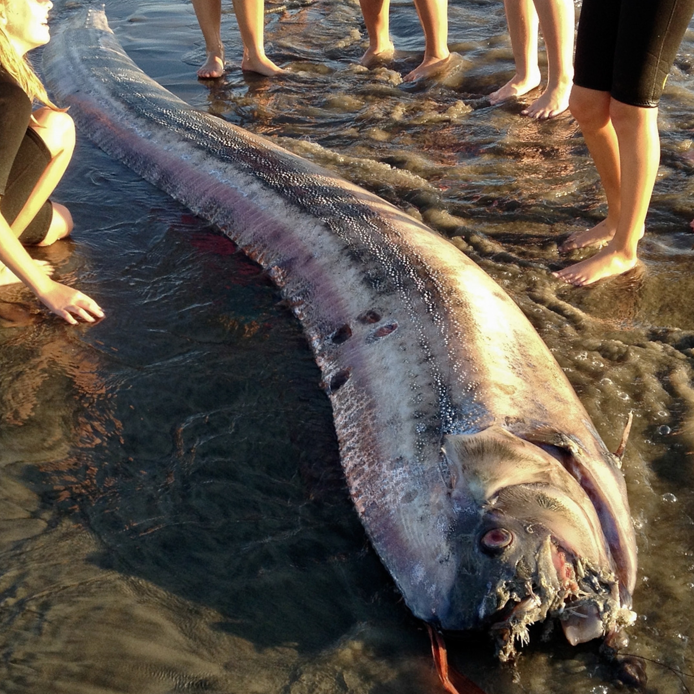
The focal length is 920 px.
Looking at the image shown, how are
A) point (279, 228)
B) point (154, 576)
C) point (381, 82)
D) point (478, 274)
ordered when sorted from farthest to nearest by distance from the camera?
point (381, 82)
point (279, 228)
point (478, 274)
point (154, 576)

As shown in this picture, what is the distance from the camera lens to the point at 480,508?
8.32 ft

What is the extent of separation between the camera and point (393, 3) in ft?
29.2

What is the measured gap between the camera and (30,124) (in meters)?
4.26

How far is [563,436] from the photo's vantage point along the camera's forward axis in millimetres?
2785

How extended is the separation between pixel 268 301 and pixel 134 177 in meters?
1.80

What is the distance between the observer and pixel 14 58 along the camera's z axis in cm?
396

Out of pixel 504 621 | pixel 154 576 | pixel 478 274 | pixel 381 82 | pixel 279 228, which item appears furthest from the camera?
pixel 381 82

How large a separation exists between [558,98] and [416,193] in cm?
157

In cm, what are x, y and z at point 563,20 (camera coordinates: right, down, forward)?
(139, -209, 585)

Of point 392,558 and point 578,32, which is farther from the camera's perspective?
point 578,32

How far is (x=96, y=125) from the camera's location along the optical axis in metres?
6.14

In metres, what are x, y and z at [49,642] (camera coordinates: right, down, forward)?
(-0.85, 0.84, 2.64)

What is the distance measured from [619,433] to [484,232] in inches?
69.7

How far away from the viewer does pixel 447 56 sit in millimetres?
7103

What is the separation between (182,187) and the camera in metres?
5.27

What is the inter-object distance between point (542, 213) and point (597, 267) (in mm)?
772

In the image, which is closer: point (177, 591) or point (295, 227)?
point (177, 591)

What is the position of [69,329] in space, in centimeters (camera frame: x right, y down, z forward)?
(-124, -8, 418)

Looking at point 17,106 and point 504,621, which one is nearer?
point 504,621

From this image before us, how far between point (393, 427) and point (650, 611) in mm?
973

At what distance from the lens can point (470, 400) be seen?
291cm

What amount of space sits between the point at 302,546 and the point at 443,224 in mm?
2456
